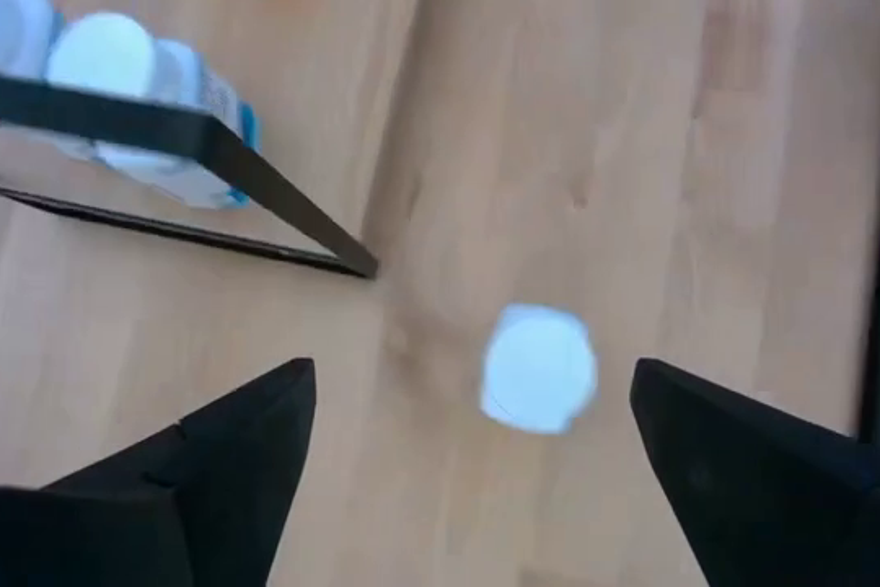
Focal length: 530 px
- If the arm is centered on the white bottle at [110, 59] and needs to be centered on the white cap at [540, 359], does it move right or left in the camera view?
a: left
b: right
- b
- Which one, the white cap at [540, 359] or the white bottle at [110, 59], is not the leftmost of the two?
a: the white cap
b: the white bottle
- a
